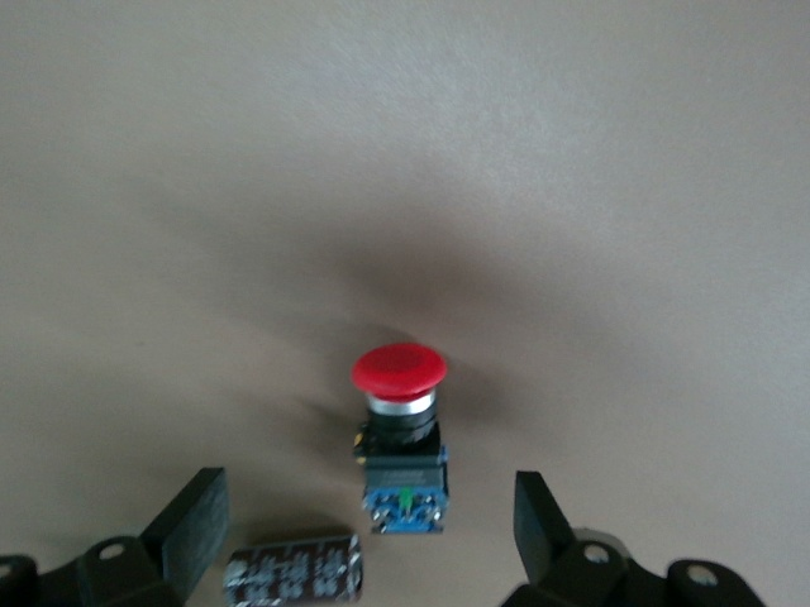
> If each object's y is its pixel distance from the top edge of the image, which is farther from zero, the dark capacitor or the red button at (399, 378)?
the dark capacitor
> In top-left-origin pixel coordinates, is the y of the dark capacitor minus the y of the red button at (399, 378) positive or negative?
positive
